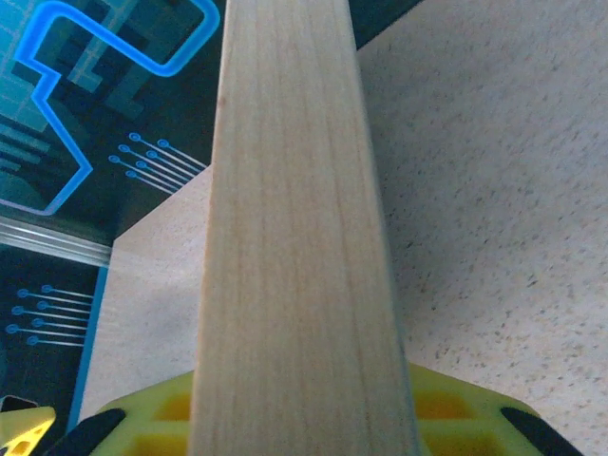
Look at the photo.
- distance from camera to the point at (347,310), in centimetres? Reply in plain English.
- The range from the camera to the point at (347,310) is 6.0 cm.
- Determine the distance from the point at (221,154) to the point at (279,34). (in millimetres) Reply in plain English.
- Measured point to point, the point at (221,154) and the point at (279,34) are 36 mm apart.
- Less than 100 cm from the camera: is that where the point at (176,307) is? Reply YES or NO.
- YES
